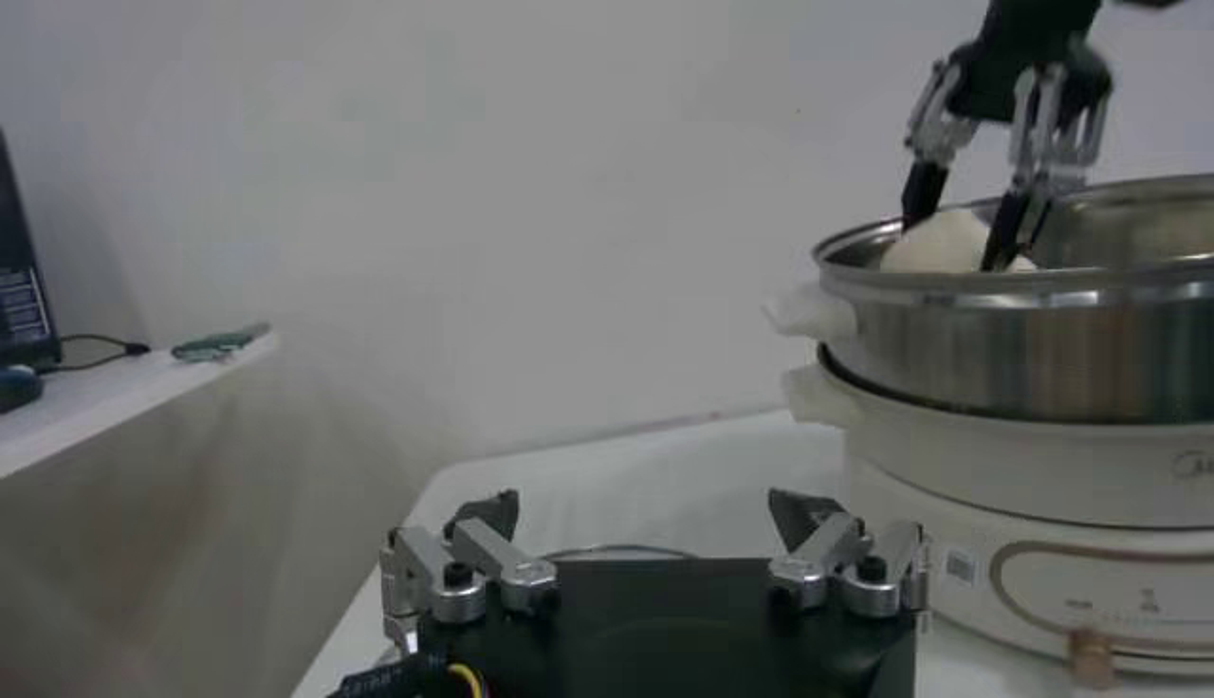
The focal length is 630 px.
### Width across the handle at (820, 403), please.
(a) 3.1 centimeters (b) 1.5 centimeters
(a) 3.1 centimeters

### What's the depth of the handle at (820, 403) in this frame?
(a) 9.6 centimeters (b) 79.6 centimeters (c) 19.4 centimeters (d) 39.3 centimeters
(d) 39.3 centimeters

